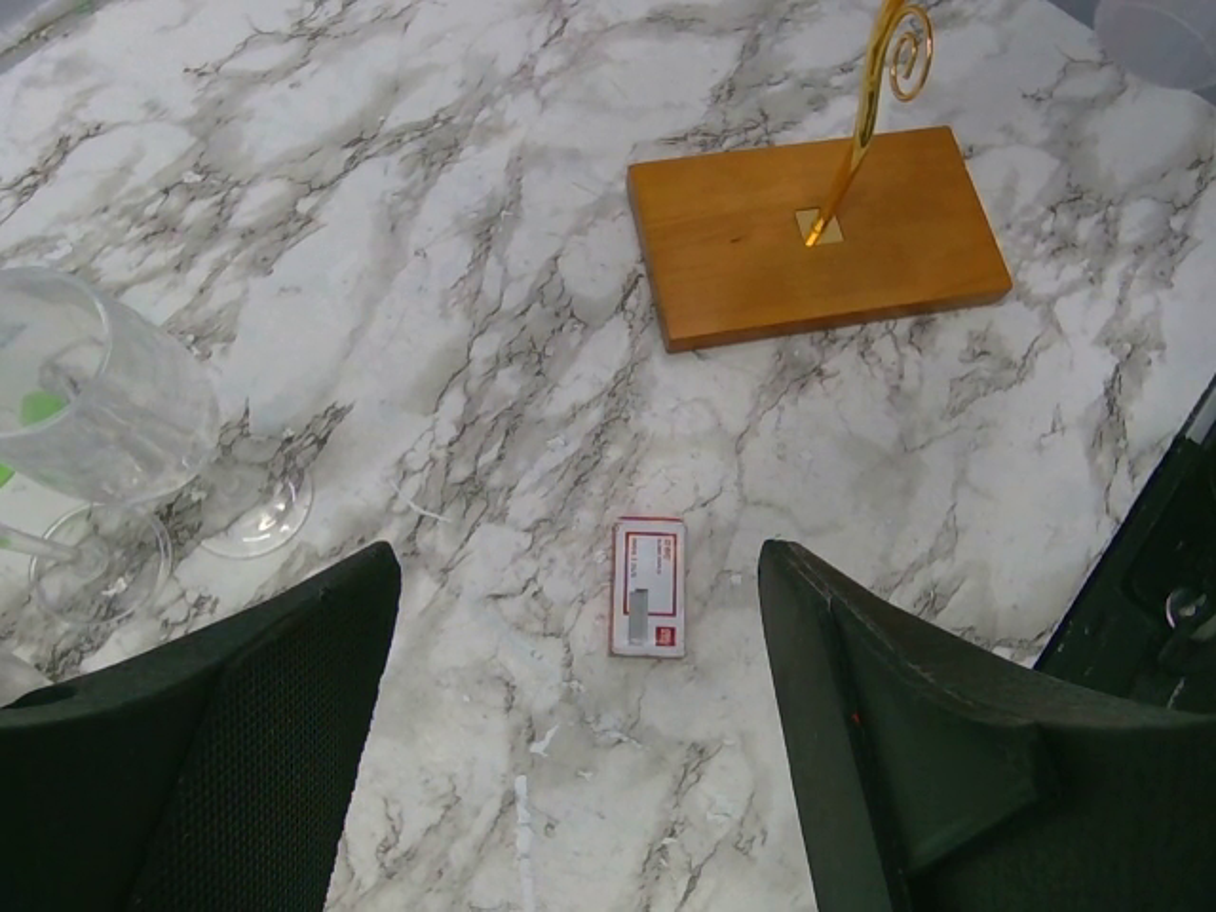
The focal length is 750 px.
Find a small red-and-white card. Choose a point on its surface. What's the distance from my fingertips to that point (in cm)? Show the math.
Where the fingertips would meet: pixel (578, 558), depth ≈ 14.9 cm
Small red-and-white card: pixel (648, 546), depth ≈ 38.6 cm
Ahead = object depth - fingertip depth = 38.6 - 14.9 = 23.7 cm
Right of the fingertips ≈ 2.5 cm
Down from the fingertips ≈ 2.3 cm
Total distance = √(ahead² + right² + down²) = √(23.7² + 2.5² + 2.3²) = 23.9 cm
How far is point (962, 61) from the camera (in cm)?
51.6
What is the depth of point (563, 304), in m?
0.440
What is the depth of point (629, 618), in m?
0.374
